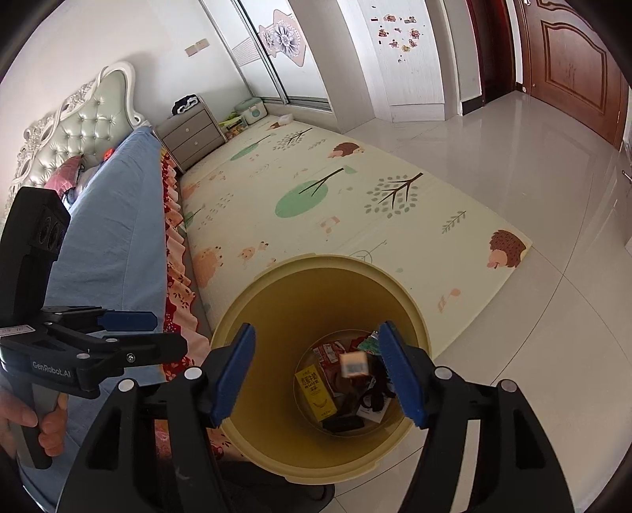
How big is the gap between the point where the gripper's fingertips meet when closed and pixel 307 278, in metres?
0.228

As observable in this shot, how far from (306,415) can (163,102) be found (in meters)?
2.255

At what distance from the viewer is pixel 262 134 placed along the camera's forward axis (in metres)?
1.407

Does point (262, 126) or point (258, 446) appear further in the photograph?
point (262, 126)

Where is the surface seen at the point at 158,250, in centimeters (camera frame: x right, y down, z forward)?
(-43.2, -4.2, 57.4)

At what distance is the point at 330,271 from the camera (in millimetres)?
332

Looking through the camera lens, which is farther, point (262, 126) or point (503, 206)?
point (262, 126)

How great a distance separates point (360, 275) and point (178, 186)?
1605 millimetres

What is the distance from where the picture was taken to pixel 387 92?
2.935ft

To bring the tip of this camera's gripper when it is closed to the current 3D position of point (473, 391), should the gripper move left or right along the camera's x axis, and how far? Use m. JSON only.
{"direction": "right", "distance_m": 0.058}

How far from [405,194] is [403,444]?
691mm

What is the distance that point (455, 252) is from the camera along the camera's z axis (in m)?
0.548

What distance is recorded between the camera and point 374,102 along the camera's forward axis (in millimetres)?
1011

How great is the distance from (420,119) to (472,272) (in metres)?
0.879

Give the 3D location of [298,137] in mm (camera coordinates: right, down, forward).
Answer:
(-85, -691, 1184)

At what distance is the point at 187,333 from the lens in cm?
47.9

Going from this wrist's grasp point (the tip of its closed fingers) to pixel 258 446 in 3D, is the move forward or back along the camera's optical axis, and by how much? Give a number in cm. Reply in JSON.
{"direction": "forward", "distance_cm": 10.0}

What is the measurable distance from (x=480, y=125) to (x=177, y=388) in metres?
1.365

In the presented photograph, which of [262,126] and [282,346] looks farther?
[262,126]

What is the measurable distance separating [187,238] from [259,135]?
34.44 inches

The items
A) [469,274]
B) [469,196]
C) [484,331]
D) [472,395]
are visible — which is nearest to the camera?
[472,395]

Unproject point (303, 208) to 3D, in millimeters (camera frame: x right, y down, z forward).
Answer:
(-37, -198, 822)

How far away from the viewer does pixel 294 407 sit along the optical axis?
16.93 inches

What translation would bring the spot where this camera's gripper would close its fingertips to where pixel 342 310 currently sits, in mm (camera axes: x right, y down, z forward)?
(49, 45, 308)

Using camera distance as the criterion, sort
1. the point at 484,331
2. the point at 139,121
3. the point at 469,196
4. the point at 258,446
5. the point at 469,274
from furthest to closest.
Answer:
the point at 139,121
the point at 469,196
the point at 469,274
the point at 484,331
the point at 258,446

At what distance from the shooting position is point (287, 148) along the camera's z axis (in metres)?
1.142

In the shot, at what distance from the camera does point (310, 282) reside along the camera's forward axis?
14.35 inches
